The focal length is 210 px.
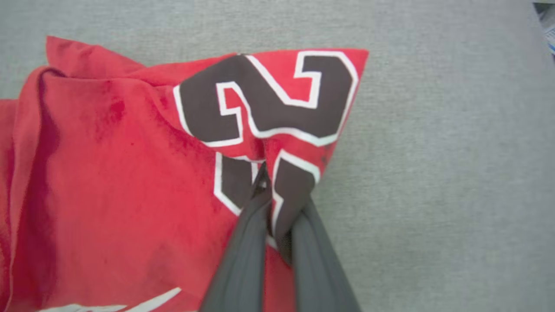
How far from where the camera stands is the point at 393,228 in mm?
138

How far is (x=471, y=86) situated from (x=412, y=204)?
99mm

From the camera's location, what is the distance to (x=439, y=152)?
0.143 metres

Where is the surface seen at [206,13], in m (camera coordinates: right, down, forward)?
(-0.054, -0.108, 0.161)

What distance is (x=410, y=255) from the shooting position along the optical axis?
0.135 metres

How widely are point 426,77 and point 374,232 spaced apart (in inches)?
4.60

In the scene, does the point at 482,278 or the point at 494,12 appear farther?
the point at 494,12

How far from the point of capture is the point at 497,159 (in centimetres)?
14.1

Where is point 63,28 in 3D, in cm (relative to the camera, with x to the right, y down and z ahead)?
(-17.4, -10.2, 16.3)

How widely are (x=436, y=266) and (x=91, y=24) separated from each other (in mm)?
310

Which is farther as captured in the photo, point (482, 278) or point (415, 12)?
point (415, 12)

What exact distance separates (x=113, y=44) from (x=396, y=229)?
0.244 m

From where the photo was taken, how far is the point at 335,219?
0.140m

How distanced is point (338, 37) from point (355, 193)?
113mm

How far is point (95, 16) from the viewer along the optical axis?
0.164 meters

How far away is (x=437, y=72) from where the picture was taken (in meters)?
0.152

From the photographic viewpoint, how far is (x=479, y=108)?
0.147 metres

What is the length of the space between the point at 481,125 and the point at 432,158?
4.6cm

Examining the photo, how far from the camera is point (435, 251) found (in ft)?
0.441

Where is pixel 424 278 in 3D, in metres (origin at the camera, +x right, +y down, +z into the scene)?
(0.095, 0.081, 0.133)
